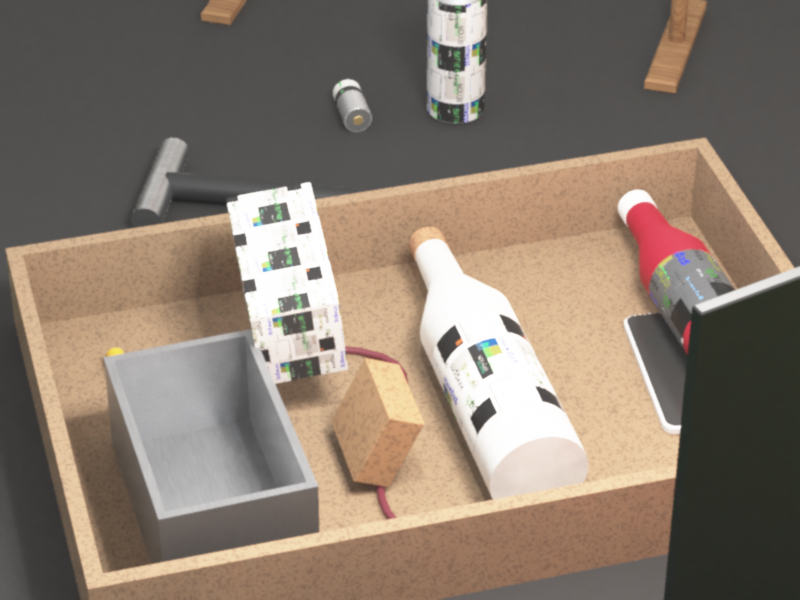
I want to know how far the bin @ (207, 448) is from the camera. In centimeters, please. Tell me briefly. Approximately 180 centimeters.
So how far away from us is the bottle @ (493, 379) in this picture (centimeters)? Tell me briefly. Depth: 175 centimeters.
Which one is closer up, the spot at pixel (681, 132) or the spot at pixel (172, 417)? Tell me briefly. The spot at pixel (172, 417) is in front.
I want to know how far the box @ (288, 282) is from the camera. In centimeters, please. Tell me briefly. The camera is 176 centimeters from the box @ (288, 282).
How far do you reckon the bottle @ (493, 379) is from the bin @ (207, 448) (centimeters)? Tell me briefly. Best guess: 23 centimeters.
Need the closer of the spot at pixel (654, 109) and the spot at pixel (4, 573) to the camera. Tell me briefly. Closer: the spot at pixel (4, 573)
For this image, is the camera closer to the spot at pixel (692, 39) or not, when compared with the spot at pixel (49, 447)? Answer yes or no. No
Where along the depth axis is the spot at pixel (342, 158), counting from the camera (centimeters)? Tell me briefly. It's roughly 212 centimeters from the lens.
